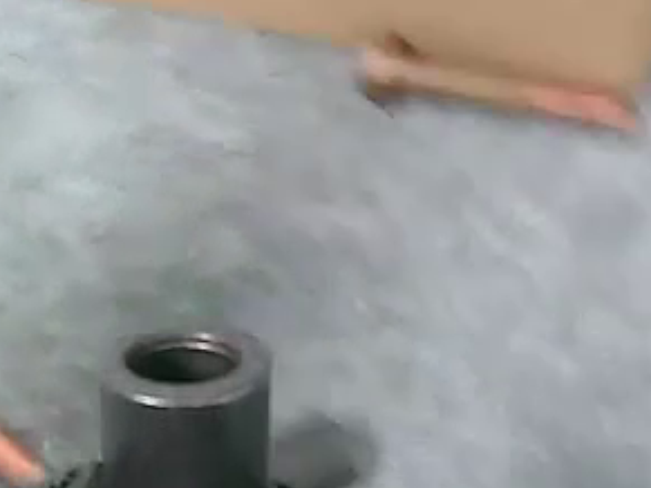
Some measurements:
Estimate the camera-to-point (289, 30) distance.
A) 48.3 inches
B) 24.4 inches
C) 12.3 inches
C
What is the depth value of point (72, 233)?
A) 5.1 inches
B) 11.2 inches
B
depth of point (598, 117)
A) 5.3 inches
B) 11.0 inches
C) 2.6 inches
B
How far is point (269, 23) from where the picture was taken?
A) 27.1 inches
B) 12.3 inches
B
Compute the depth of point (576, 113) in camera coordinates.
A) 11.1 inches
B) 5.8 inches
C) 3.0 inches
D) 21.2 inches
A
